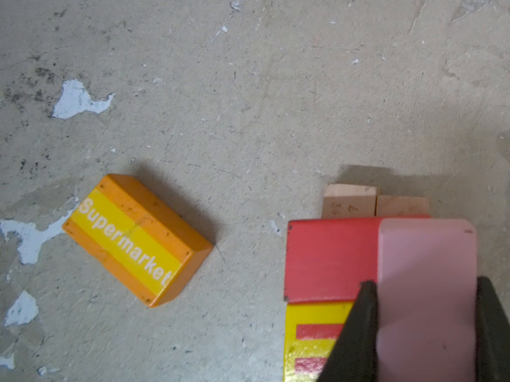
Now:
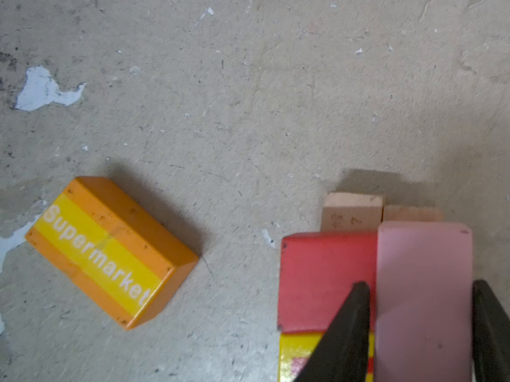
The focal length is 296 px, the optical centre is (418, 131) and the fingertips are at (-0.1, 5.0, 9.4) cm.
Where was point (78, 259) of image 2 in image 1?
[108, 246]
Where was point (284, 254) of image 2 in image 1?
[290, 235]
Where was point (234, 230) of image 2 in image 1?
[244, 221]
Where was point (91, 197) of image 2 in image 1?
[120, 191]
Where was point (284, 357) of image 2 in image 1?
[290, 325]
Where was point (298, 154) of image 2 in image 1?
[301, 153]
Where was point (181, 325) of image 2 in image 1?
[196, 307]
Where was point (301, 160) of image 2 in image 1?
[304, 158]
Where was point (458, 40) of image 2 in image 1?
[443, 50]
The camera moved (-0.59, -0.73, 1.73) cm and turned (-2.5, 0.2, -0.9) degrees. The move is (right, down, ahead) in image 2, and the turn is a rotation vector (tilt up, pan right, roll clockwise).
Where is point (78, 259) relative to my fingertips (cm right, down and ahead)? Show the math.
In image 1: (108, 246)
Lens distortion: small
With the camera's turn undone = (108, 246) rotated by (2.5, -0.2, 0.9) degrees = (109, 227)
Parallax in y = 227 - 259 = -32 px
Pixels from centre = 227 - 131 = 96 px
Depth = (focal length * move down - pixels from centre * move ahead) / parallax = (296 * (-0.73) - 96 * 1.73) / (-32) = (-216.08 - 166.08) / (-32) = -382.16 / (-32) = 11.9 cm
Right of the camera ≈ -13.7 cm
Down from the camera ≈ 4.8 cm
From the fingertips = (right, down, depth) - fingertips = (-13.7, 4.8, 11.9) - (-0.1, 5.0, 9.4) = (-13.6, -0.2, 2.5) cm
Is that point where the fingertips would close? no
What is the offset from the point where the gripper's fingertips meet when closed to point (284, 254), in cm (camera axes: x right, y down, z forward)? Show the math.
In image 1: (290, 235)
Lens distortion: small
With the camera's turn undone = (290, 235) rotated by (2.5, -0.2, 0.9) degrees = (289, 219)
Parallax in y = 219 - 254 = -35 px
Pixels from centre = 219 - 131 = 88 px
Depth = (focal length * move down - pixels from centre * move ahead) / parallax = (296 * (-0.73) - 88 * 1.73) / (-35) = (-216.08 - 152.24) / (-35) = -368.32 / (-35) = 10.5 cm
Right of the camera ≈ -4.8 cm
Down from the camera ≈ 4.1 cm
From the fingertips = (right, down, depth) - fingertips = (-4.8, 4.1, 10.5) - (-0.1, 5.0, 9.4) = (-4.7, -0.9, 1.1) cm
Is that point where the fingertips would close? maybe
